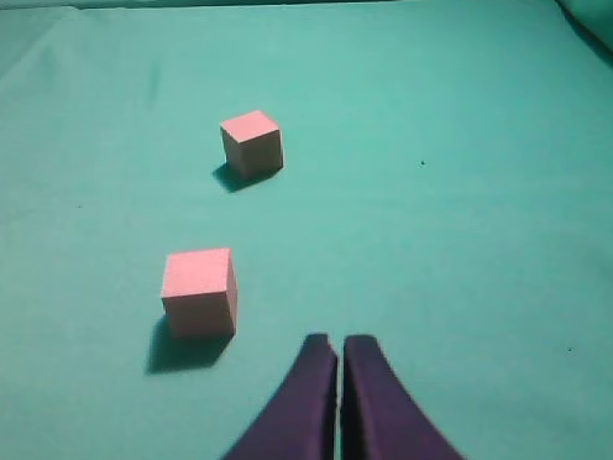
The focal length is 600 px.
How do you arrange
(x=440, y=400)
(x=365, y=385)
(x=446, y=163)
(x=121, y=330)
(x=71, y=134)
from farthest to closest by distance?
(x=71, y=134), (x=446, y=163), (x=121, y=330), (x=440, y=400), (x=365, y=385)

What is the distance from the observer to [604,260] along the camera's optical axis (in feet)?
1.057

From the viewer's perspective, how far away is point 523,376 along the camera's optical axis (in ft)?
0.889

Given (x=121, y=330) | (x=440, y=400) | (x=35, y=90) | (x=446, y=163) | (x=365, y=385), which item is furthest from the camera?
(x=35, y=90)

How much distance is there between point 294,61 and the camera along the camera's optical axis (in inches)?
21.70

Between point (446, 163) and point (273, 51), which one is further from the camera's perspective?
point (273, 51)

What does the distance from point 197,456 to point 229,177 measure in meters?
0.201

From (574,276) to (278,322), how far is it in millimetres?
156

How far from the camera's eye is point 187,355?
11.76 inches

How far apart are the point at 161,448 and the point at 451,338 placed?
13.8 centimetres

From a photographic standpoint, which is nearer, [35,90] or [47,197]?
[47,197]

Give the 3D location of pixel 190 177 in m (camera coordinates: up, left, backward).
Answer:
(0.036, 0.078, -0.416)

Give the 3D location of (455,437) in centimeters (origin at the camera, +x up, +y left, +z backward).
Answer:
(-8.5, -6.1, -25.3)

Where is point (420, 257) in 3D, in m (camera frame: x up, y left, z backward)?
(-0.016, -0.064, -0.336)

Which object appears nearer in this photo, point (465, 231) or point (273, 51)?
point (465, 231)

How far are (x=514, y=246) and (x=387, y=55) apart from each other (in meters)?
0.274

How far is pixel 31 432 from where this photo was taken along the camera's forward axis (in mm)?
274

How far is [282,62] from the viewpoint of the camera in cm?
55.1

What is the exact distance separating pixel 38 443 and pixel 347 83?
35.3cm

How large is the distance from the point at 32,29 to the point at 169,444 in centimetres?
54.3

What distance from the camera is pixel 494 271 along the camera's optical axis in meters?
0.323

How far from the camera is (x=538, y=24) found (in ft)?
1.890

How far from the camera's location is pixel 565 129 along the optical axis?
42.7 centimetres
